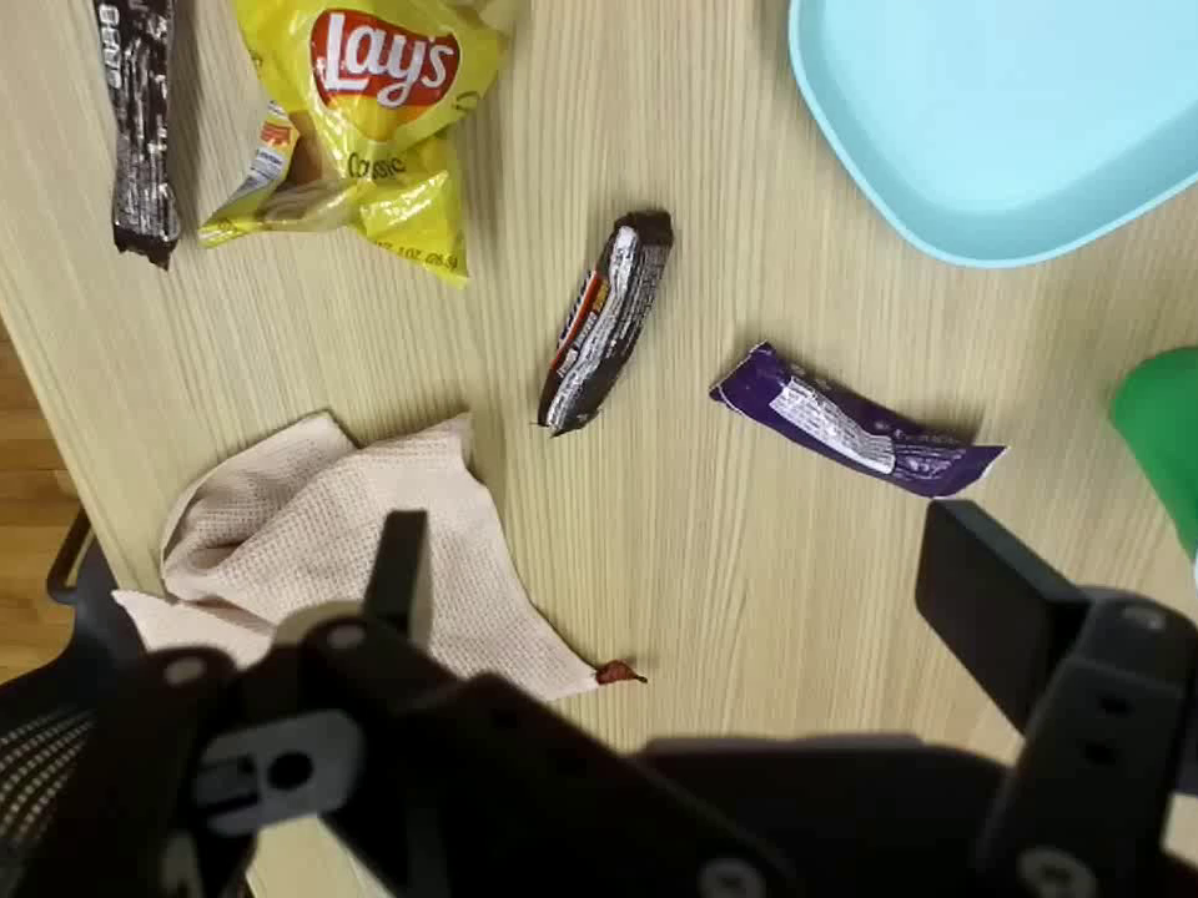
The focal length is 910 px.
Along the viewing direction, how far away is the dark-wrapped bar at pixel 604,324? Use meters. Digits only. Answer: 0.445
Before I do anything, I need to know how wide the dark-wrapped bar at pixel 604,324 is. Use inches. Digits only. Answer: 1.4
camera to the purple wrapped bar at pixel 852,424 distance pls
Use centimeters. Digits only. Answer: 46.4
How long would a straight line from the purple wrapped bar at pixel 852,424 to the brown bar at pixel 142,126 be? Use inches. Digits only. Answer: 14.6
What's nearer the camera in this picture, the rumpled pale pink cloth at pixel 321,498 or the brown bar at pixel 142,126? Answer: brown bar
